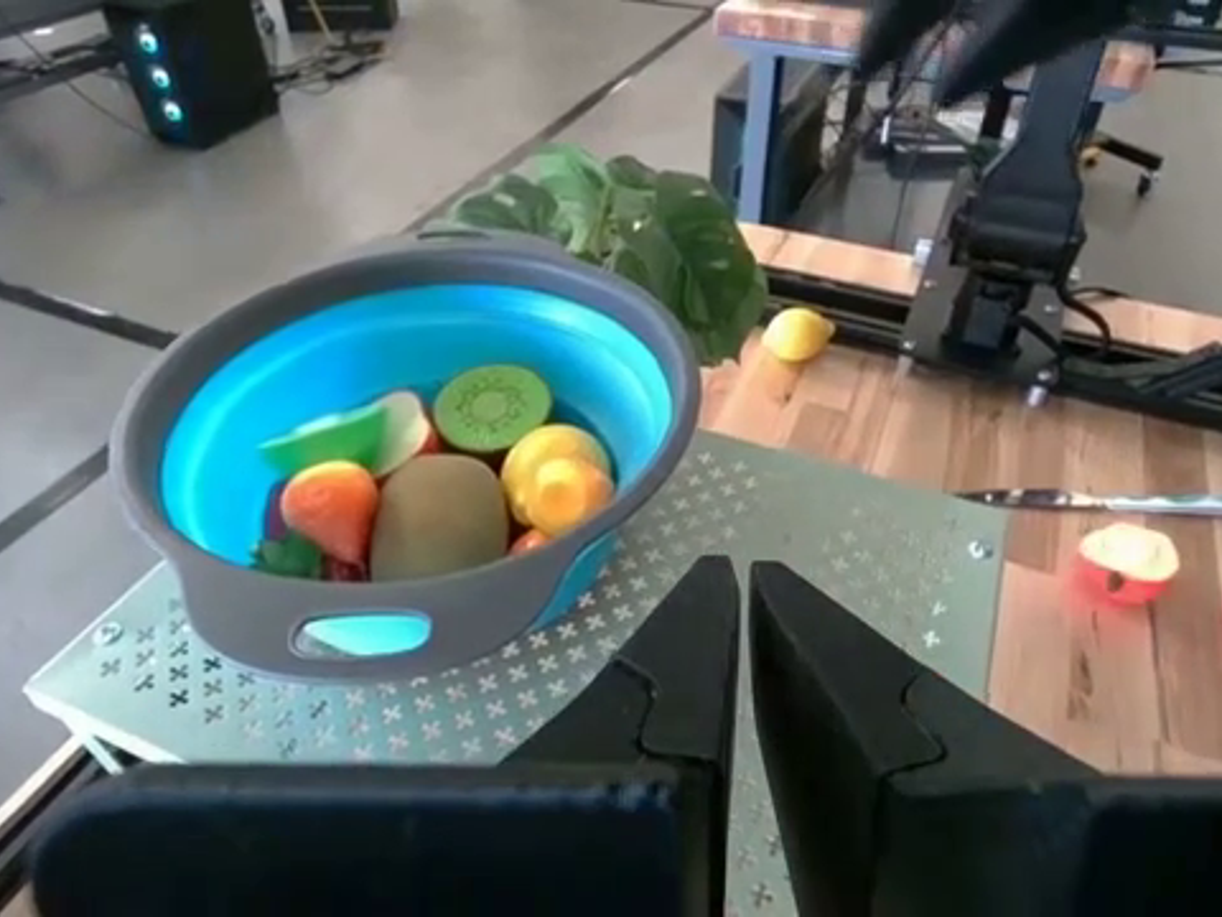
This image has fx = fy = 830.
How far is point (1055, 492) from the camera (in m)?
0.58
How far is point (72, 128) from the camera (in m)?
3.24
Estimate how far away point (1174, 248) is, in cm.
257.9
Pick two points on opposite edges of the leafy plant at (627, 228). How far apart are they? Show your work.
Real span ≈ 15.7 cm
Endpoints: (523, 169), (764, 306)
Span in the image = √((764 − 523)² + (306 − 169)²) = 277 px
